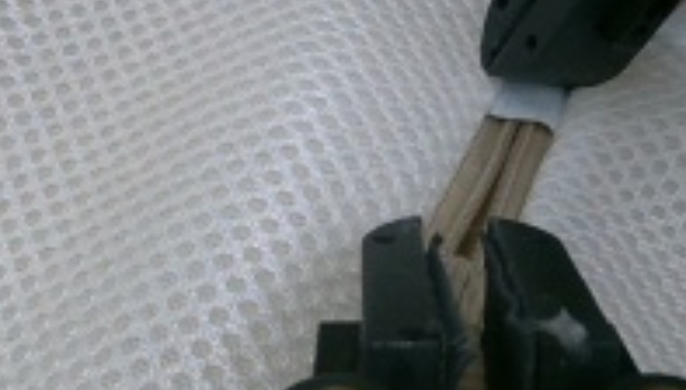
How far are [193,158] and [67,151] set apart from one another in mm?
22

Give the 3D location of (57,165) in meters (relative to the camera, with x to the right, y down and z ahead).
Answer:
(-0.050, -0.005, 0.137)

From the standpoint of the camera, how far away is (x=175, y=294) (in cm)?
12.2

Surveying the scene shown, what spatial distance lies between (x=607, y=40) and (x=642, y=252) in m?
0.04

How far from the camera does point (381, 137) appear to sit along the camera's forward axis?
130mm

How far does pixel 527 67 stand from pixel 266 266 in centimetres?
5.8

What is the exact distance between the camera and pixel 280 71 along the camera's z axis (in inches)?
5.68

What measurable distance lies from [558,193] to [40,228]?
0.289ft

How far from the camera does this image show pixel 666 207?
4.99 inches

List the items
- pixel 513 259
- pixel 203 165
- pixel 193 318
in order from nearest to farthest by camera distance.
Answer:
pixel 513 259
pixel 193 318
pixel 203 165

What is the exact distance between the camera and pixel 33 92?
0.467ft

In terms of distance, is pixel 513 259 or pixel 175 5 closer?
pixel 513 259

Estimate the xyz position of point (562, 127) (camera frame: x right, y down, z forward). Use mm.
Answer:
(39, -12, 133)

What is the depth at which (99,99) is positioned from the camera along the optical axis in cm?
14.3

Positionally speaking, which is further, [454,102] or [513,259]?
[454,102]

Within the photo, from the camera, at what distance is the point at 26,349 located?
122mm

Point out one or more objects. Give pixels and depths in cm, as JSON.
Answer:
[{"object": "beige zipper", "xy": [499, 168], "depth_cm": 13.0}]

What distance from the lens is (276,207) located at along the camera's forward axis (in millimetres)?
125
